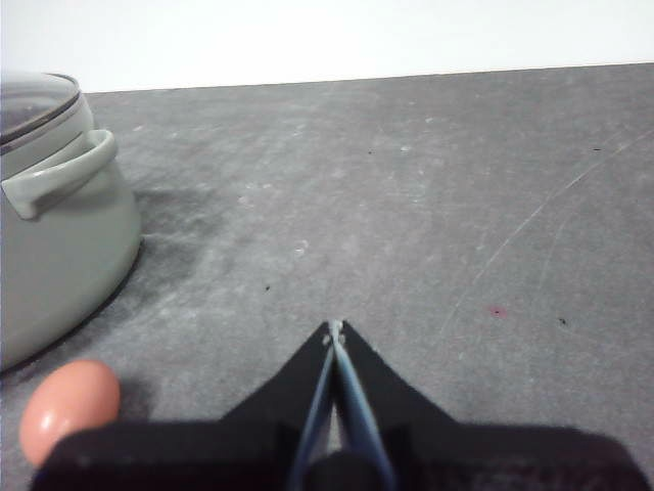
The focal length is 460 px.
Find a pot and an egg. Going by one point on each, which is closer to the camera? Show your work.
Pot: at (61, 256), depth ≈ 28.1 cm
Egg: at (69, 409), depth ≈ 22.4 cm
Comparison: 22.4 < 28.1
Answer: egg
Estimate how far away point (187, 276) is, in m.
0.361
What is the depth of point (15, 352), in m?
0.276
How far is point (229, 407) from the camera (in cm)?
25.6
